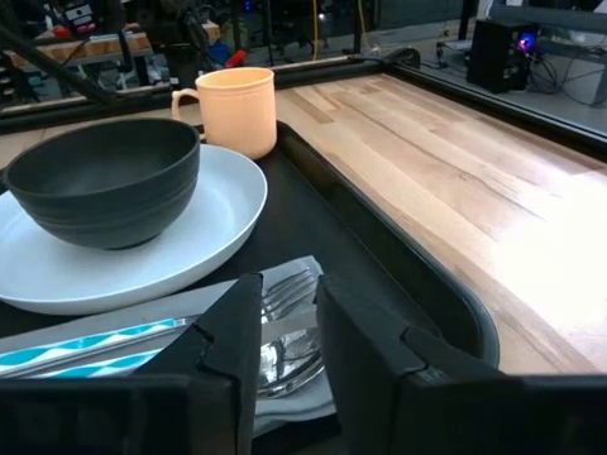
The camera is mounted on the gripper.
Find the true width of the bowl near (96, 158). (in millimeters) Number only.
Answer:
126
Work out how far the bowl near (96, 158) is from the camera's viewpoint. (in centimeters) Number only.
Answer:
37.3
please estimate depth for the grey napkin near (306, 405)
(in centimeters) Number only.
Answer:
20.1
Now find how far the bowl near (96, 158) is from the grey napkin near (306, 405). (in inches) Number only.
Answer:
11.2
